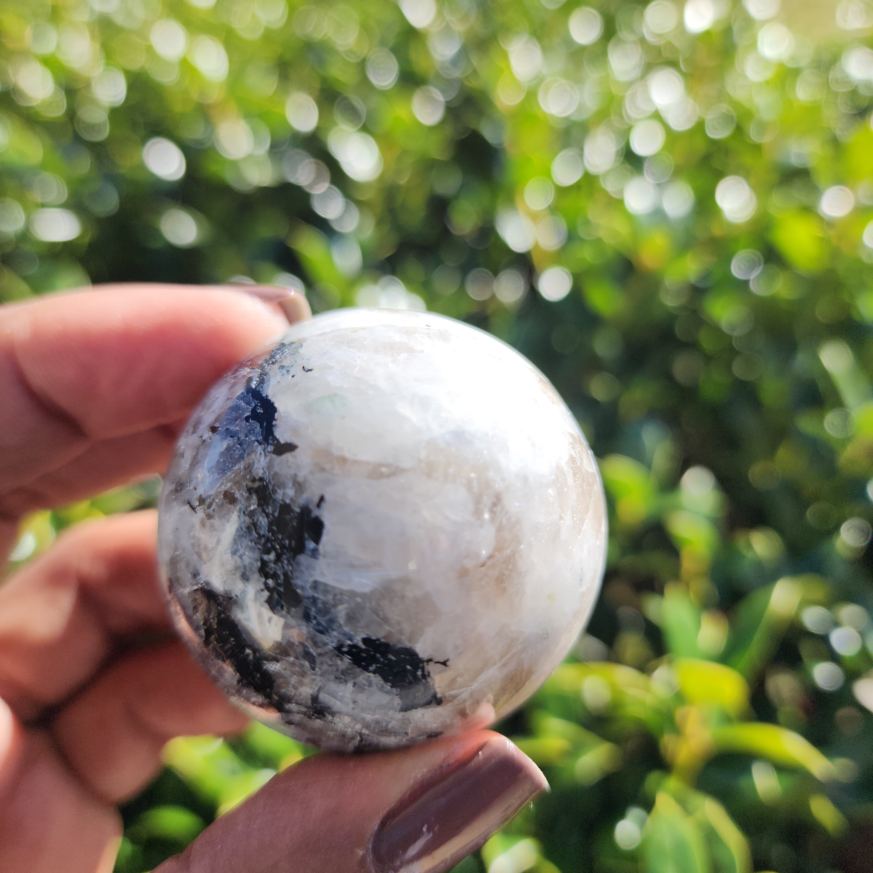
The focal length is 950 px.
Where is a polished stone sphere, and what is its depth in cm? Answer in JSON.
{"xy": [382, 529], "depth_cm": 9.9}
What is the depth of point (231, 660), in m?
0.107
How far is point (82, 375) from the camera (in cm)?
13.9
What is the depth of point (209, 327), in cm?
14.2
